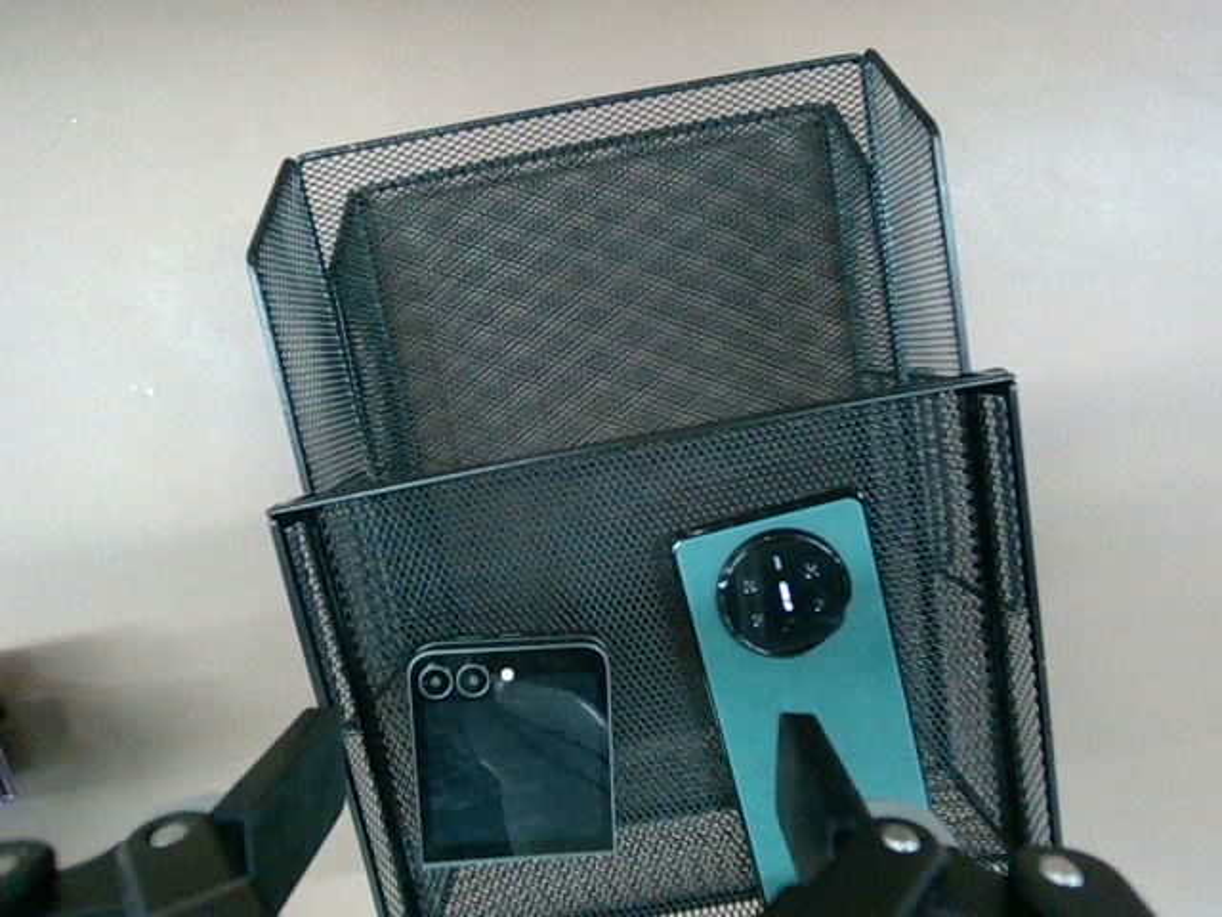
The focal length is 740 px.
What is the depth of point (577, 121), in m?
0.325
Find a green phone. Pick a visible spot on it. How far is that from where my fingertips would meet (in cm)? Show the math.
Where the fingertips would meet: pixel (567, 730), depth ≈ 16.4 cm
Green phone: pixel (810, 631), depth ≈ 25.8 cm
Ahead = object depth - fingertip depth = 25.8 - 16.4 = 9.4 cm
Right of the fingertips ≈ 7.9 cm
Down from the fingertips ≈ 0.0 cm
Distance = √(ahead² + right² + down²) = √(9.4² + 7.9² + 0.0²) = 12.3 cm
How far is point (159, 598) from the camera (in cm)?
40.2
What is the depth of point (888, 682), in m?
0.263
